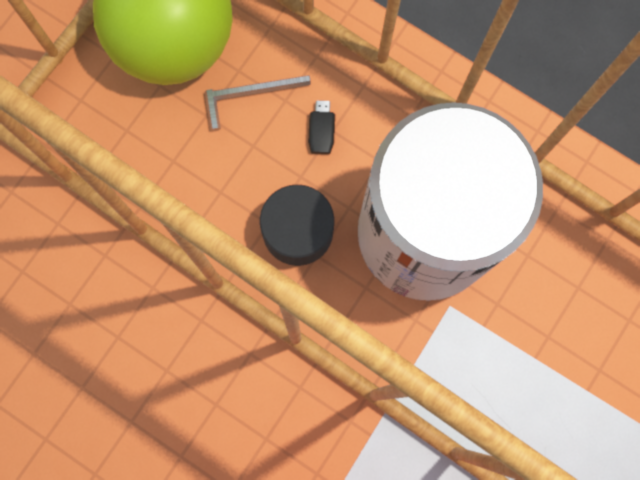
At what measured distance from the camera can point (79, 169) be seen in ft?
1.109

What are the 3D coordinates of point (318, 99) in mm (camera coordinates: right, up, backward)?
(-1, 79, -491)

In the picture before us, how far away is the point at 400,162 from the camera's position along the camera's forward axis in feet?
1.212

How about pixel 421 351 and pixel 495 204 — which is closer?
pixel 495 204

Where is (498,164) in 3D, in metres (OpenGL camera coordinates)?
(0.076, 0.032, -0.370)

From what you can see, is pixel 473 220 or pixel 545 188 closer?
pixel 473 220

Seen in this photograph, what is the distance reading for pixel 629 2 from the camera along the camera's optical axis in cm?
119.7

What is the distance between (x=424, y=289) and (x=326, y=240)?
0.057 meters

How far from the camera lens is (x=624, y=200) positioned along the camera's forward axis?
446 millimetres

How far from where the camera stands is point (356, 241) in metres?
0.476

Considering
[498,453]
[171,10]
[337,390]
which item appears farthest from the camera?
[337,390]

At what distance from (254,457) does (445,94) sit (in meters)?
0.221

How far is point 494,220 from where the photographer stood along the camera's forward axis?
0.365m

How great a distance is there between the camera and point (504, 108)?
49.1 cm

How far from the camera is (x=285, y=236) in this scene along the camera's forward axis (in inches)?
17.59

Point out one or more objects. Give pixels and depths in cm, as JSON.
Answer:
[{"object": "cylinder", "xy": [297, 224], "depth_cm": 44.8}, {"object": "plug", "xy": [321, 129], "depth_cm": 48.0}]

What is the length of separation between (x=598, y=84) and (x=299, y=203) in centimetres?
16.1

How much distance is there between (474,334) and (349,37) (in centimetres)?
17.7
